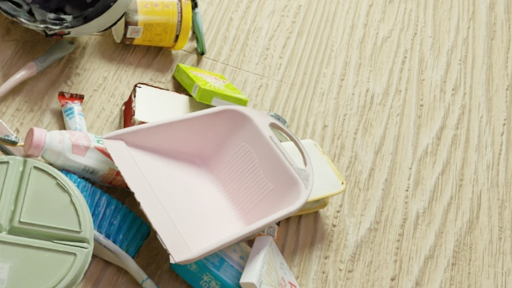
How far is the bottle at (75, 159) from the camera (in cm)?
111.2
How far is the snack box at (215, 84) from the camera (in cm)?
127.6
